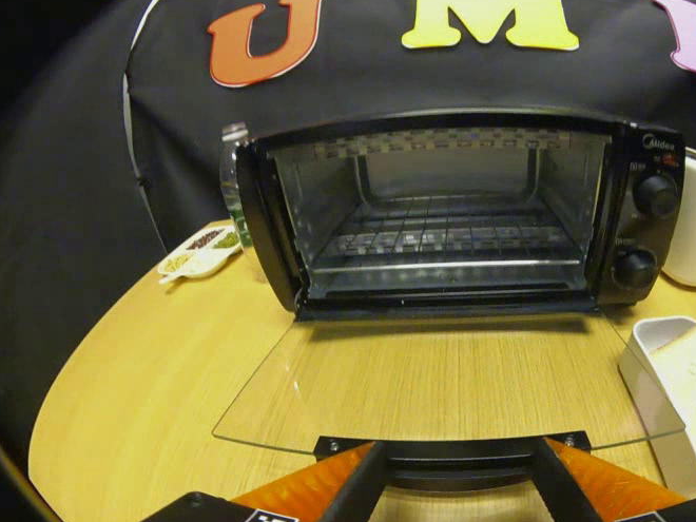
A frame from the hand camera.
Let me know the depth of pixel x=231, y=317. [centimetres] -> The depth is 38.4 cm.
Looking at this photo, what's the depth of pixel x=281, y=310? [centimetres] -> Roughly 37.3 cm.
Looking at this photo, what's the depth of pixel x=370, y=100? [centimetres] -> Depth: 58.8 cm.
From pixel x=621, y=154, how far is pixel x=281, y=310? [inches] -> ~14.2 in
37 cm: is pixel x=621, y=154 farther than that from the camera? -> no
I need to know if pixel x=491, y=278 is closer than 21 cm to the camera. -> no
